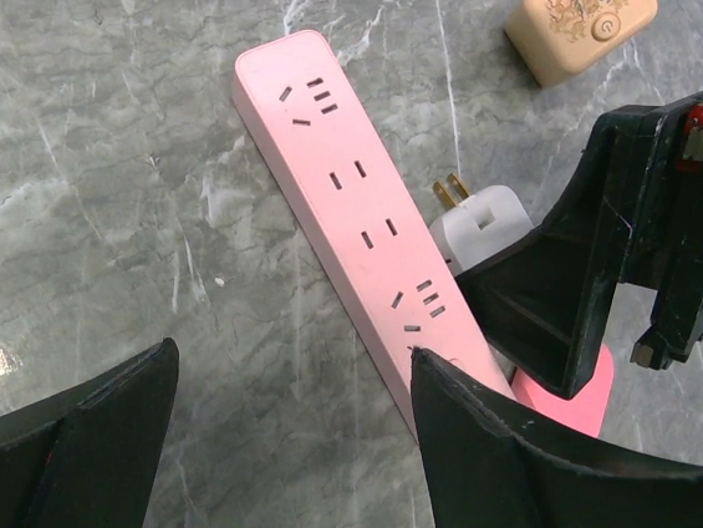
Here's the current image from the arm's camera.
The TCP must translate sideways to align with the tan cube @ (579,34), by 155 mm to the right.
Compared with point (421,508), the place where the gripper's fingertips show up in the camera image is higher.
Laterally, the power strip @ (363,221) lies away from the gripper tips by 27 mm to the right.
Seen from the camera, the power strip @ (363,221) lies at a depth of 208 mm.
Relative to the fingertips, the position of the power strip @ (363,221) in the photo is higher.
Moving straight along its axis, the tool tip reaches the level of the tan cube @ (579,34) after 211 mm.
